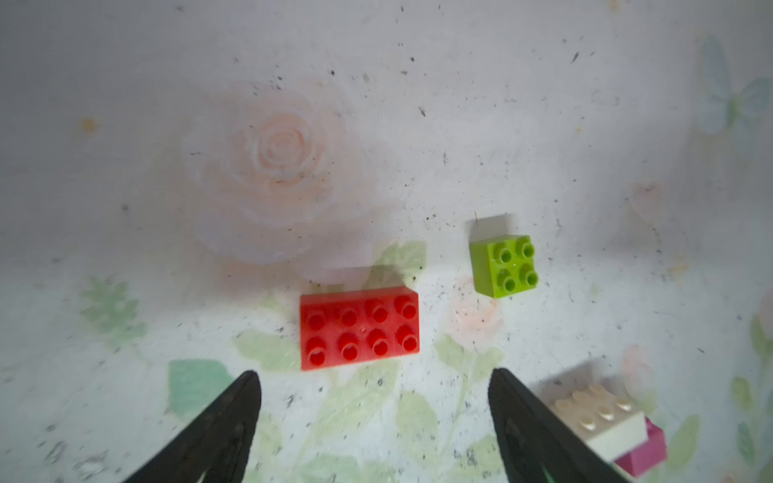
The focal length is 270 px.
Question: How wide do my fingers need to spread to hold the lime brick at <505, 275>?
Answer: 3.7 cm

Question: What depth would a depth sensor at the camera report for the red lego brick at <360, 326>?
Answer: 14.4 cm

